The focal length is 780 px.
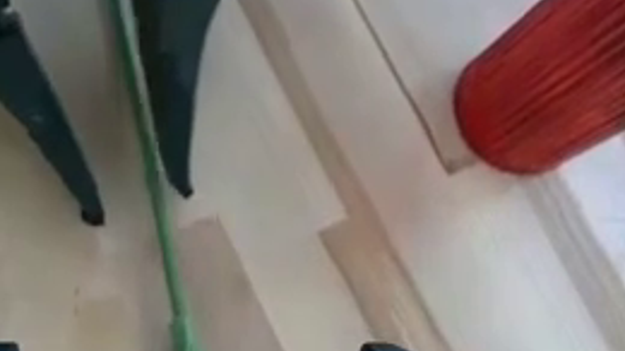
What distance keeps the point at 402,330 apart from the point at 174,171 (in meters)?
0.10

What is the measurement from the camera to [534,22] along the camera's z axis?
0.28 meters

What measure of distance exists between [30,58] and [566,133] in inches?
6.99

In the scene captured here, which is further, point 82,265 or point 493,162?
point 493,162

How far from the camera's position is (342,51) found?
313 millimetres

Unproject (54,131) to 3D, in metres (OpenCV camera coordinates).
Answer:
(-0.079, -0.014, 0.233)

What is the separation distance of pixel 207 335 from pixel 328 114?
0.313ft

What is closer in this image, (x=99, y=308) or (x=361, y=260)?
(x=99, y=308)

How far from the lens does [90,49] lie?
27.9cm

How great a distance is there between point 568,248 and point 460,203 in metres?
0.04

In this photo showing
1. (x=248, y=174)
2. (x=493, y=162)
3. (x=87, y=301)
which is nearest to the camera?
(x=87, y=301)

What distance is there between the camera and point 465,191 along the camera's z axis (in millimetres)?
310

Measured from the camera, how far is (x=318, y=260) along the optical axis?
0.28 m

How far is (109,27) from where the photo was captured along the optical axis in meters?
0.28

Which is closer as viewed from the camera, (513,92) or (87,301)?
(87,301)

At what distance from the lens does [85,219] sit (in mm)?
255

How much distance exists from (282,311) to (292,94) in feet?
0.27

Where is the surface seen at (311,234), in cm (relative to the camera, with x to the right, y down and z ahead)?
(-0.2, 2.1, 28.3)

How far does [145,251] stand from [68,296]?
31 mm

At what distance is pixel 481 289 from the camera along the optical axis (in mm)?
298

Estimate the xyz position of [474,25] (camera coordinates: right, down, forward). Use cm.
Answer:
(6.1, -5.8, 33.7)

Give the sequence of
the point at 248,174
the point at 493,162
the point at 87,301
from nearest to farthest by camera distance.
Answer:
the point at 87,301, the point at 248,174, the point at 493,162

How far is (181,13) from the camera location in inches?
9.24
